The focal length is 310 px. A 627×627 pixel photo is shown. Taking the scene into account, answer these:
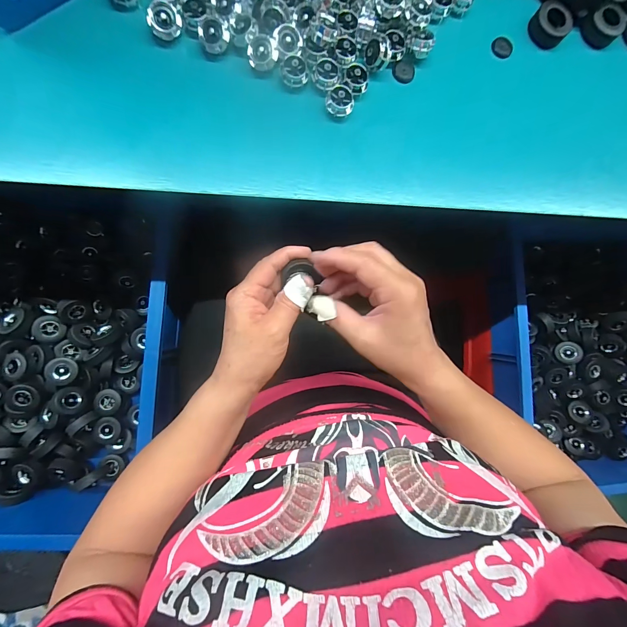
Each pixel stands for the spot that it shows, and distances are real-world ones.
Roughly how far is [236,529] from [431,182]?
31.7 centimetres

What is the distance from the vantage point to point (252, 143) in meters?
0.273

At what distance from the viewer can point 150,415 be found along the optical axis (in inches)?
14.58

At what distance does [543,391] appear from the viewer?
523mm

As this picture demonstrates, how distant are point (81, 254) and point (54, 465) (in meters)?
0.294

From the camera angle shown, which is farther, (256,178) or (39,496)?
(39,496)

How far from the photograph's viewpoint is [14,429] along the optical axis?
41.7 cm

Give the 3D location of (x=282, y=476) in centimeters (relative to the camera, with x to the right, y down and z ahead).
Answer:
(-2.2, 11.6, 22.4)

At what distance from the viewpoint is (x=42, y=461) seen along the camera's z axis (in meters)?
0.423

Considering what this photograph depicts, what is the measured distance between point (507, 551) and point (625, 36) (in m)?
0.537

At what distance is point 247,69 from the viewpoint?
278mm

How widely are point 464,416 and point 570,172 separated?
10.99 inches

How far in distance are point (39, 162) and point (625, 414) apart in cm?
91.4

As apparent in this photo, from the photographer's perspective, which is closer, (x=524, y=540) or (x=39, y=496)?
(x=524, y=540)

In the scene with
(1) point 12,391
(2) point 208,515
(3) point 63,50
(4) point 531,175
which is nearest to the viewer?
(2) point 208,515

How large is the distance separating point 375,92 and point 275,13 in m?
0.106

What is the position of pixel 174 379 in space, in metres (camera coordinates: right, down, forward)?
(-0.181, 0.085, 0.409)

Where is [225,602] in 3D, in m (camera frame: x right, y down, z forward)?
(-0.046, 0.151, 0.164)

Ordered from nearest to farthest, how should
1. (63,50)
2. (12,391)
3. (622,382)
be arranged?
(63,50) → (12,391) → (622,382)

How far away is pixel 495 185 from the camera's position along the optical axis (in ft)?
0.998

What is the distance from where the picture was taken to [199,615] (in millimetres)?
163

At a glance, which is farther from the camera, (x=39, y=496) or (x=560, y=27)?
(x=39, y=496)

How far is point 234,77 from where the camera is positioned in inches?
10.95
